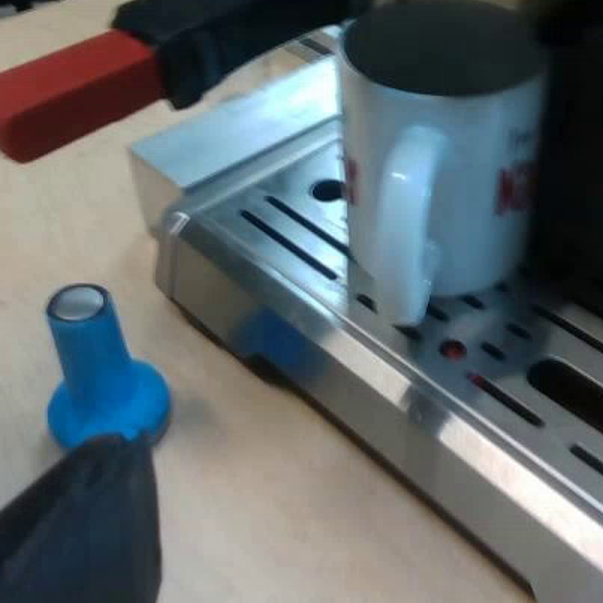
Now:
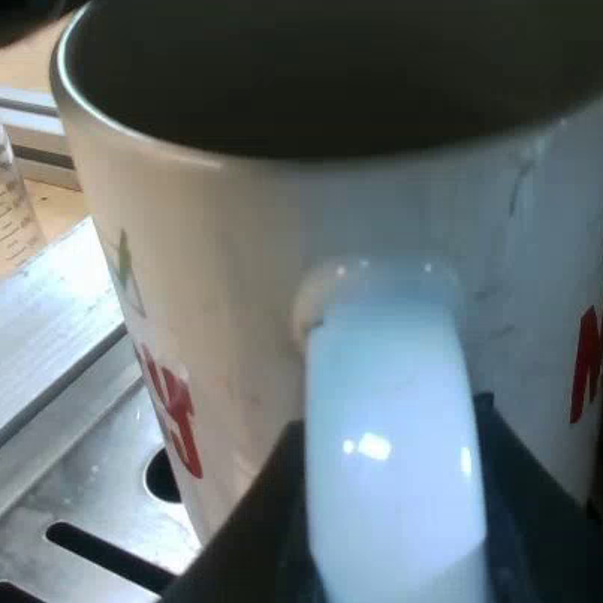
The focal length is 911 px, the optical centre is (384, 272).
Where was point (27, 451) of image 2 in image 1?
[255, 170]
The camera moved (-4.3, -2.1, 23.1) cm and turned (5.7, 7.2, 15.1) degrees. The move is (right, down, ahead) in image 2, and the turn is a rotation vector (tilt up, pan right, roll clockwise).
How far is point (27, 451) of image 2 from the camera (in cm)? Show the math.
Same point in image 1: (255, 170)
Lens distortion: small
With the camera's turn undone = (255, 170) rotated by (-5.7, -7.2, -15.1) degrees = (127, 312)
Shift in y = 312 - 451 = -139 px
Pixels from centre = 312 - 272 = 40 px
Depth = (focal length × move down - pixels from centre × move ahead) / shift = (911 × (-2.1) - 40 × 23.1) / (-139) = (-1913.1 - 924) / (-139) = -2837.1 / (-139) = 20.4 cm
